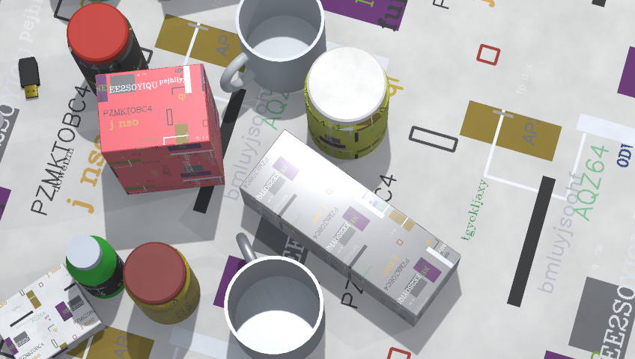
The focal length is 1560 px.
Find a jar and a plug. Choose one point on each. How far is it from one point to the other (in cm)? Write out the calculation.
Jar: at (161, 283), depth: about 137.2 cm
Plug: at (29, 76), depth: about 153.8 cm
Offset across the image: about 24.3 cm
Depth offset = 153.8 - 137.2 = 16.6 cm
Straight-line distance = sqrt(offset across the image^2 + depth offset^2) = sqrt(24.3^2 + 16.6^2) = 29.4 cm
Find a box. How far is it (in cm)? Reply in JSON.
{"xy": [160, 129], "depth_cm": 136.0}
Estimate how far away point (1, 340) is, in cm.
148.4
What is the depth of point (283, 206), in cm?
143.8
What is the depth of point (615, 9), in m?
1.547
